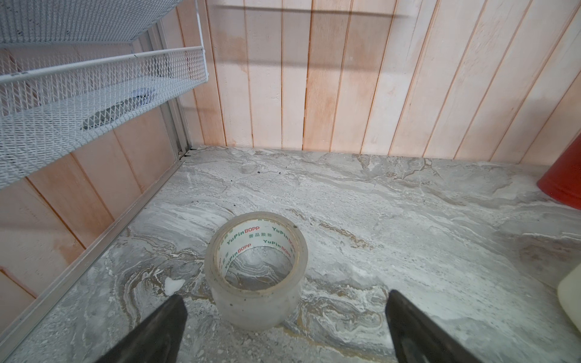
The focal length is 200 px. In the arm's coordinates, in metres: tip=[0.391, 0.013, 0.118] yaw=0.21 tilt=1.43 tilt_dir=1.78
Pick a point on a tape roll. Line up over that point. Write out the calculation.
Tape roll: at (256, 270)
Where the gripper would land: below the picture
Error right in the picture ≈ -0.032 m
Error up in the picture ≈ 0.086 m
Picture right, in the arm's axes = (cos(yaw), sin(yaw)) = (cos(0.21), sin(0.21)) = (0.978, 0.208)
Picture up, in the arm's axes = (-sin(yaw), cos(yaw)) = (-0.208, 0.978)
Move = error right × picture right + error up × picture up = -0.032 × (0.978, 0.208) + 0.086 × (-0.208, 0.978) = (-0.049, 0.077) m
Target = tip + move = (0.391, 0.013) + (-0.049, 0.077) = (0.342, 0.090) m
Length of the move = √((-0.049)² + 0.077²) = 0.091 m
Lined up before the move (within 0.02 m)? 0.091 ≥ 0.02, so no
